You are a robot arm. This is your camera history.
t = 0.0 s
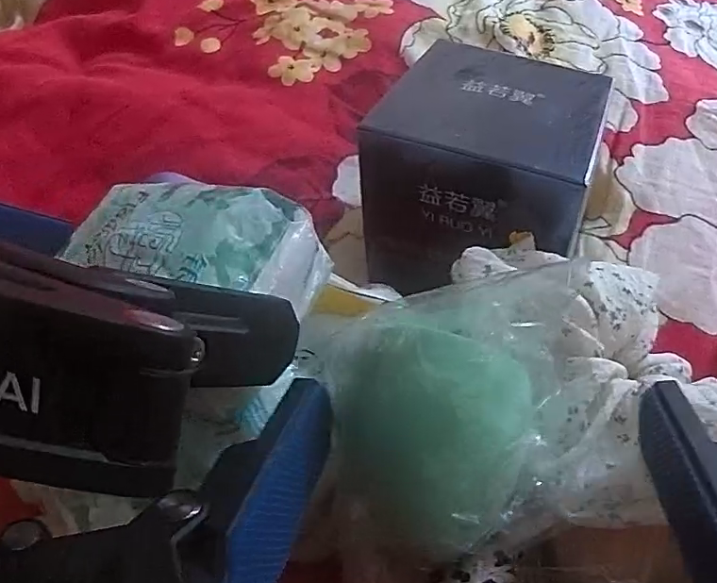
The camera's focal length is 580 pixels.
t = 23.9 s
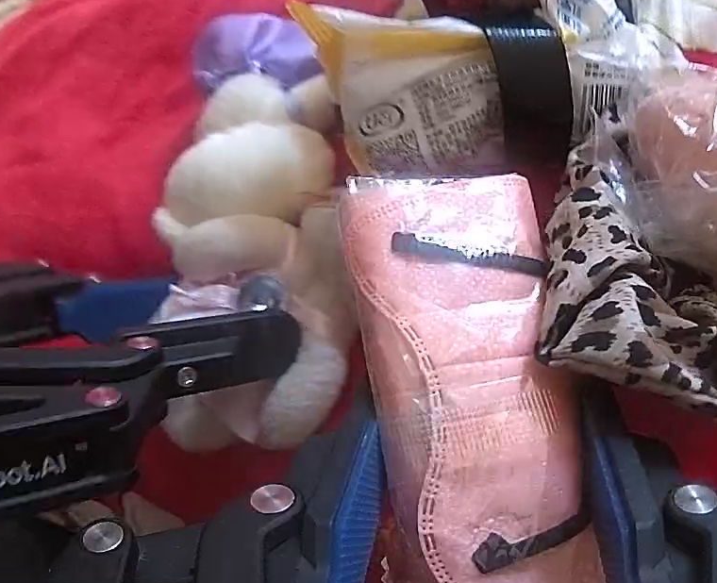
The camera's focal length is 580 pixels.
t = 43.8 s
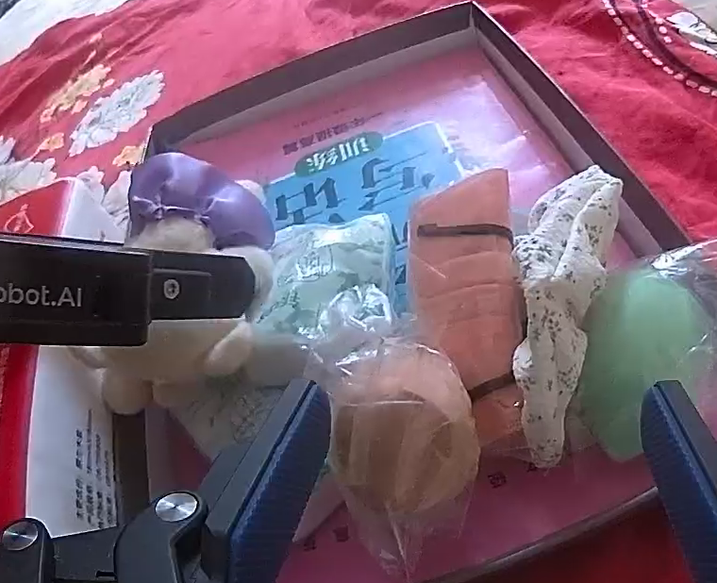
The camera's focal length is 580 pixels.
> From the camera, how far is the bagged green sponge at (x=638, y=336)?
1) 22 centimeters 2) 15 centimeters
2) 15 centimeters
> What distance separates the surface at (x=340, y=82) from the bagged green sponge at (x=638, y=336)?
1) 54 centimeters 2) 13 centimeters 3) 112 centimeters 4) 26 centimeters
4) 26 centimeters
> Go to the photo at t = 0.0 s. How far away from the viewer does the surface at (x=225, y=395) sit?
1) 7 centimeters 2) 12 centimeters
2) 12 centimeters
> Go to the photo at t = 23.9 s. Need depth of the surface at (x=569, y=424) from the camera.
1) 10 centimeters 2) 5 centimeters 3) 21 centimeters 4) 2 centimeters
1) 10 centimeters
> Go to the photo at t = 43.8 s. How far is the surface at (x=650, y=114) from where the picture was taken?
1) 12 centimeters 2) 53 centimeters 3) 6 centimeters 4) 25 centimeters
4) 25 centimeters
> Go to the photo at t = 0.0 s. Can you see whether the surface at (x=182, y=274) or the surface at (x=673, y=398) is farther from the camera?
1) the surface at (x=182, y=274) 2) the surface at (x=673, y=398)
1) the surface at (x=182, y=274)
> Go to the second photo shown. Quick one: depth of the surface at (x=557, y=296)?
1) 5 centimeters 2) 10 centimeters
2) 10 centimeters
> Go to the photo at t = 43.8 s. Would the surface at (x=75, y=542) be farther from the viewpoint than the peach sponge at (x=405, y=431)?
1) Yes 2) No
2) No
